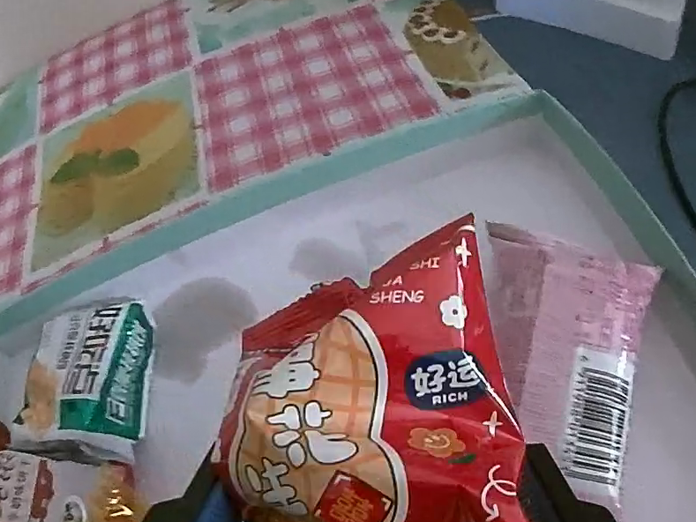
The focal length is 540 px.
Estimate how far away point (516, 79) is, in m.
0.26
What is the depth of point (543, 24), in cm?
28.9
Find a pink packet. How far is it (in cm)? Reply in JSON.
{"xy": [566, 309], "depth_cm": 15.7}
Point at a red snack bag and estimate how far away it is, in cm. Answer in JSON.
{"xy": [370, 444], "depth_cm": 9.3}
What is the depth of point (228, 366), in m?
0.21
